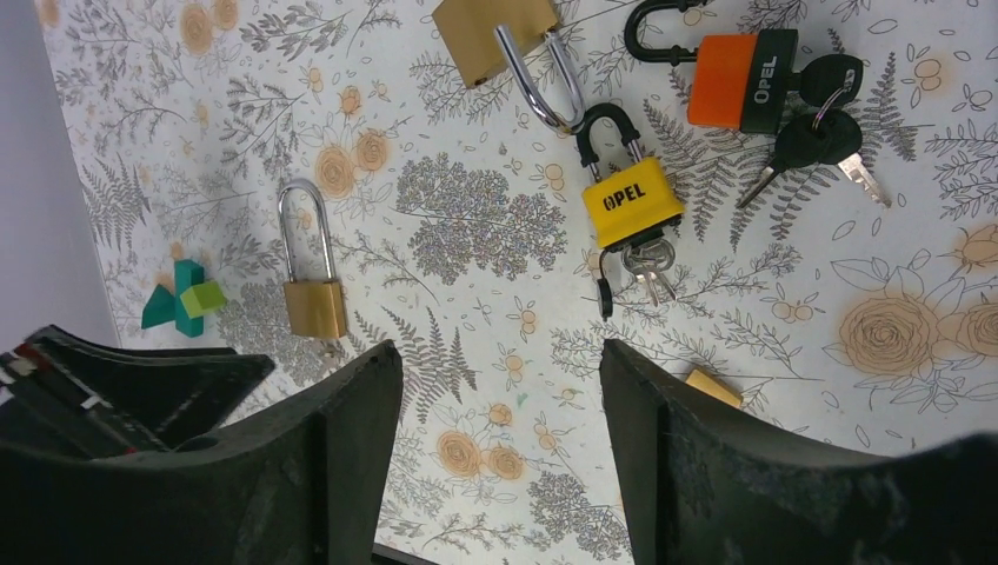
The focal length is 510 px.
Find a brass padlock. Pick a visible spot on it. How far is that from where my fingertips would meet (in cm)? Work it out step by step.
Where the fingertips would meet: at (501, 351), depth ≈ 14.9 cm
Brass padlock: at (313, 297), depth ≈ 41.2 cm
Forward = object depth - fingertip depth = 41.2 - 14.9 = 26.3 cm
Right of the fingertips ≈ -15.3 cm
Down from the fingertips ≈ -1.1 cm
Total distance = sqrt(forward^2 + right^2 + down^2) = sqrt(26.3^2 + (-15.3)^2 + (-1.1)^2) = 30.4 cm
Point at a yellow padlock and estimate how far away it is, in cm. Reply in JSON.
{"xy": [632, 203], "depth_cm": 26.8}
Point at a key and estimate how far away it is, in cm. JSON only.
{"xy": [840, 155], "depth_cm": 24.0}
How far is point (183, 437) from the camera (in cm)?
29.7
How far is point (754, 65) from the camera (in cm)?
23.2
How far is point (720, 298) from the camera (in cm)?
28.5
